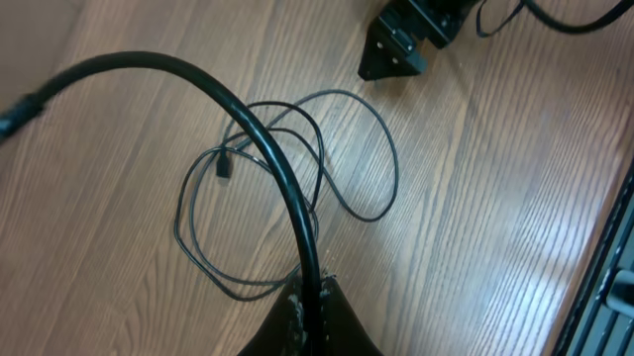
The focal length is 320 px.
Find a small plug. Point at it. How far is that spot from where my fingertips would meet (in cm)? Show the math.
Where the fingertips would meet: at (314, 292), depth ≈ 9.5 cm
Small plug: at (223, 163), depth ≈ 41.9 cm
Forward = object depth - fingertip depth = 41.9 - 9.5 = 32.4 cm
Right of the fingertips ≈ -12.2 cm
Down from the fingertips ≈ -5.3 cm
Straight-line distance = sqrt(forward^2 + right^2 + down^2) = sqrt(32.4^2 + (-12.2)^2 + (-5.3)^2) = 35.0 cm
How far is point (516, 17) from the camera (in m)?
0.400
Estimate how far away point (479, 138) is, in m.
0.395
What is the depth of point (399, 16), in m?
0.294
